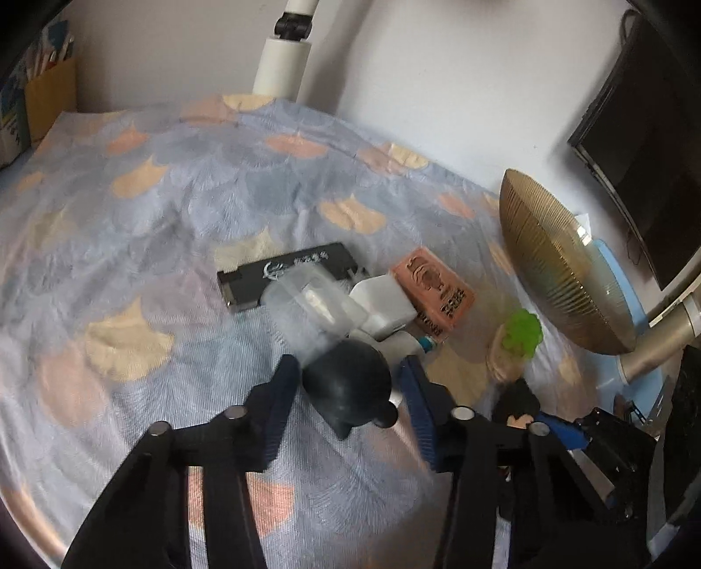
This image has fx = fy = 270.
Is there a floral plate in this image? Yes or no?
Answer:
No.
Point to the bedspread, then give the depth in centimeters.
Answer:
[132, 245], 12.7 centimeters
